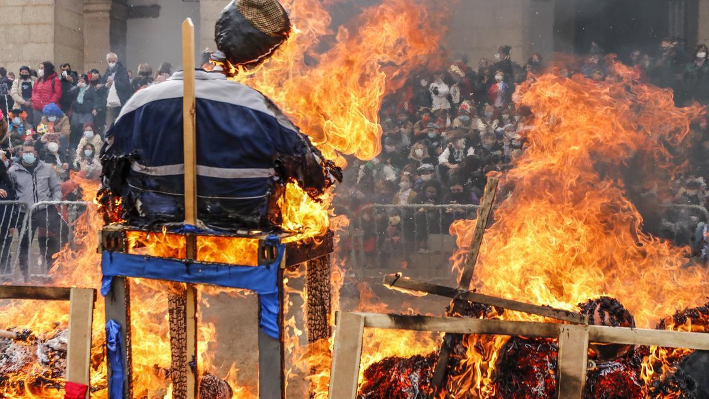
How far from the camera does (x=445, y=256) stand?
10.4m

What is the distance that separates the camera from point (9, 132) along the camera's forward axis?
13.4 metres

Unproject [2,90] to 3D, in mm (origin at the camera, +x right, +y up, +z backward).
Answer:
(-8011, 2489, -14016)

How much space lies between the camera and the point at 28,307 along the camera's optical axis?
6.75m

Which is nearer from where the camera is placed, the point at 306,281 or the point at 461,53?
the point at 306,281

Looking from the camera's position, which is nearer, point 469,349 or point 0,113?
point 469,349

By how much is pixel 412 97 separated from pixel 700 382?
8980 millimetres

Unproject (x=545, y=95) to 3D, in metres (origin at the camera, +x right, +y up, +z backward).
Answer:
(2.58, 1.41, -8.34)

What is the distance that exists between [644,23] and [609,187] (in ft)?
27.7

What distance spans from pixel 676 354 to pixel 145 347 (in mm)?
4323

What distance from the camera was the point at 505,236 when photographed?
638 cm

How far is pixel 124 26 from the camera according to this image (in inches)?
756

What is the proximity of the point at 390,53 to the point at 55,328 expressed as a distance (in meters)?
4.78

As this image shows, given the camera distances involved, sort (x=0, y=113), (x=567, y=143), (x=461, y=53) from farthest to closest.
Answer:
(x=461, y=53), (x=0, y=113), (x=567, y=143)

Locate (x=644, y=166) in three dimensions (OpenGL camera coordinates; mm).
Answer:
(5212, 595, -11070)

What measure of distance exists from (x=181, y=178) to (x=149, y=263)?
629 mm

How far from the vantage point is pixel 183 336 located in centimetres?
444

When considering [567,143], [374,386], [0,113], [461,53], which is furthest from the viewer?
[461,53]

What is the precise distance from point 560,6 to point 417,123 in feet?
23.5

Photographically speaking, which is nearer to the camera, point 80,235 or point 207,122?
point 207,122

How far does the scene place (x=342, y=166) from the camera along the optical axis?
18.8ft

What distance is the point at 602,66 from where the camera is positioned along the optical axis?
12586mm

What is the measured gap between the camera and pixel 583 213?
7.09m
